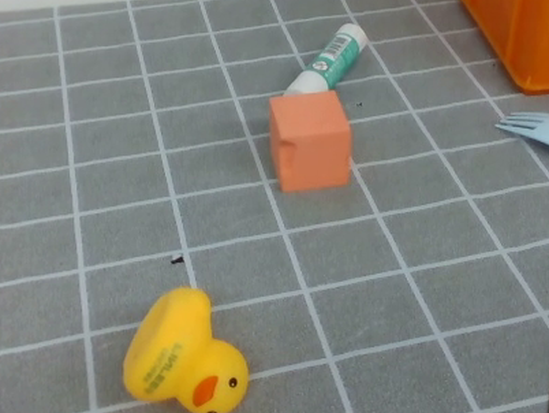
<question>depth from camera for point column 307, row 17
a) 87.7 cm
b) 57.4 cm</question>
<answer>b) 57.4 cm</answer>
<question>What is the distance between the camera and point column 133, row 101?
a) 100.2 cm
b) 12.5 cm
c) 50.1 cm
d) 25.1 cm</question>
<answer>c) 50.1 cm</answer>
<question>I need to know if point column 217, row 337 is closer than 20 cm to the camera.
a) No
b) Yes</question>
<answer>a) No</answer>
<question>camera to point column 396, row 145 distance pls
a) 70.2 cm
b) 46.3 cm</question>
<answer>b) 46.3 cm</answer>
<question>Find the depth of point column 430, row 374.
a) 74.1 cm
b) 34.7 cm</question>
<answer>b) 34.7 cm</answer>
